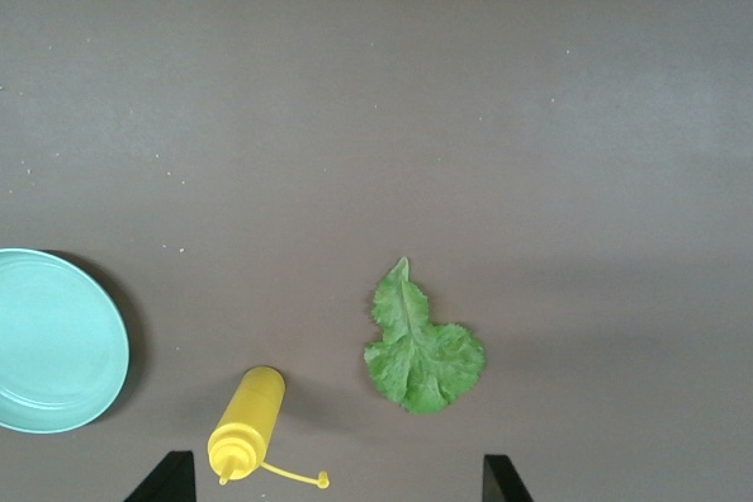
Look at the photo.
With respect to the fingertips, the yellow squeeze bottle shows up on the left side of the frame.
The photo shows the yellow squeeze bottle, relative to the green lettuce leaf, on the left.
